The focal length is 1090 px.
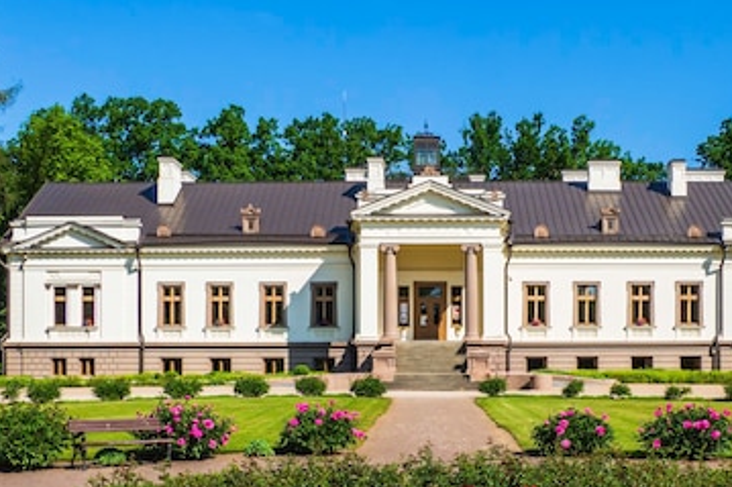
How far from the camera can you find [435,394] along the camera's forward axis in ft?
118

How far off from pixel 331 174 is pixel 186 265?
25.4m

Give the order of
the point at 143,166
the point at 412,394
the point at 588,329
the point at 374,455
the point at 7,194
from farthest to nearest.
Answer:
the point at 143,166
the point at 7,194
the point at 588,329
the point at 412,394
the point at 374,455

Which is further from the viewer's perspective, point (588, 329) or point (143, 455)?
point (588, 329)

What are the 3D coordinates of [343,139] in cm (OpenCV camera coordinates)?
(-147, -694, 7317)

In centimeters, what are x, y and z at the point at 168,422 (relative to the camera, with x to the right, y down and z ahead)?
(-371, 338, 2059)

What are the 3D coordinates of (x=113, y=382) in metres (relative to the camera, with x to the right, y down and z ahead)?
(-8.00, 4.41, 34.90)

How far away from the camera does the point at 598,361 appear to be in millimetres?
45533

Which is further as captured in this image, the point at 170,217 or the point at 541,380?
the point at 170,217

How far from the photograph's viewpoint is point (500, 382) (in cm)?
3502

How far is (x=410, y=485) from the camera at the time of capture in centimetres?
1580

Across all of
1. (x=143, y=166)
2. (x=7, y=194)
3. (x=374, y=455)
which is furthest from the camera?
(x=143, y=166)

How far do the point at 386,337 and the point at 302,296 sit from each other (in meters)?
5.78

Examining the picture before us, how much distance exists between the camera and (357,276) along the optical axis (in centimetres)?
4477

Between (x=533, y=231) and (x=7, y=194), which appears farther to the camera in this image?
(x=7, y=194)

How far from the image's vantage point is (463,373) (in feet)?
133

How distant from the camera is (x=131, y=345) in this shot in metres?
46.5

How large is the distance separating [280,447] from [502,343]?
72.7 feet

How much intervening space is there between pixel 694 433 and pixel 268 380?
20845 millimetres

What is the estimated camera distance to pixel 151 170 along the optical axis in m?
68.8

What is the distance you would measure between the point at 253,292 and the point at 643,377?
1722cm

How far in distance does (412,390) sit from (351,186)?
1560 cm

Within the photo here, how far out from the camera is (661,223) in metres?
47.3
